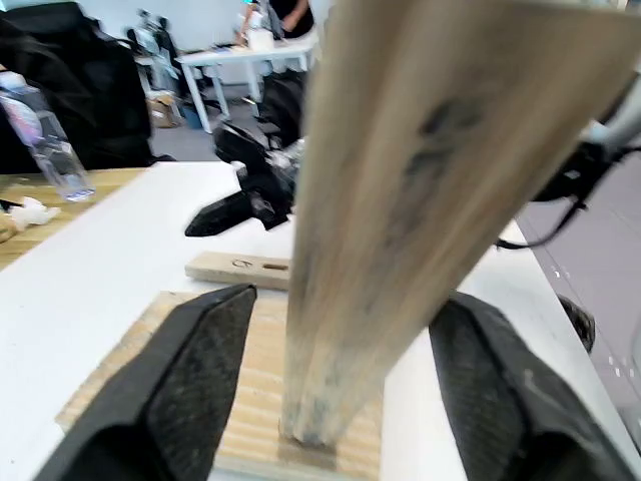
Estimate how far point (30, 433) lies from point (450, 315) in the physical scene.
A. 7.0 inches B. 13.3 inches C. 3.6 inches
B.
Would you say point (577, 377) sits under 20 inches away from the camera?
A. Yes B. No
A.
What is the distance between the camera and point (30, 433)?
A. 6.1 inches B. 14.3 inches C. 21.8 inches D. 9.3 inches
D.
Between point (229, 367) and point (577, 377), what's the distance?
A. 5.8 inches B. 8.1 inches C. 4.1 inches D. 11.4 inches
D.
